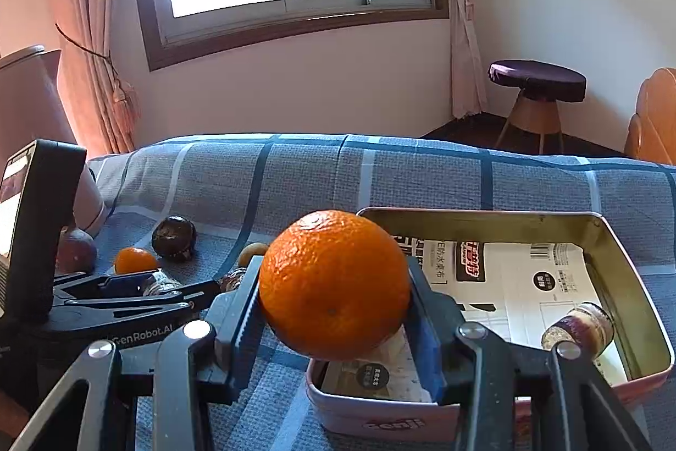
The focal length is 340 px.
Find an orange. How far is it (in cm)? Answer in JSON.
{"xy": [334, 281], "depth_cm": 9.0}
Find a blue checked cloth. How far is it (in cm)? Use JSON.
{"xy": [246, 187], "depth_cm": 32.2}
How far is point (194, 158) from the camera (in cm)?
35.0
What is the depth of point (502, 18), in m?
1.986
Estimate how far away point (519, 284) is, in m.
0.216
